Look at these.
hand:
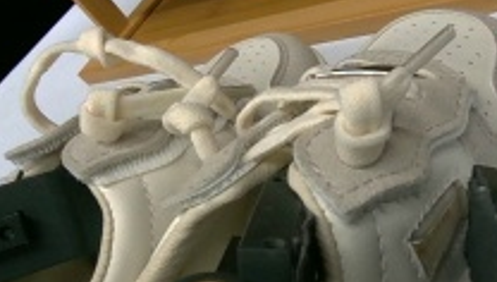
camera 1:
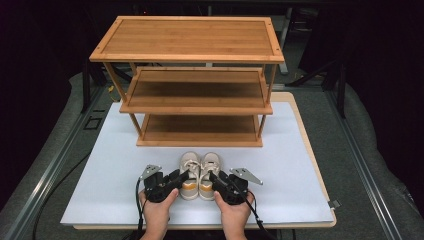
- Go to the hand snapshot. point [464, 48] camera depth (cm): 13
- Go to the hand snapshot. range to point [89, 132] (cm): 13
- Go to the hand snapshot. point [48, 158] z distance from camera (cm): 17
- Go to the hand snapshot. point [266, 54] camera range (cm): 18
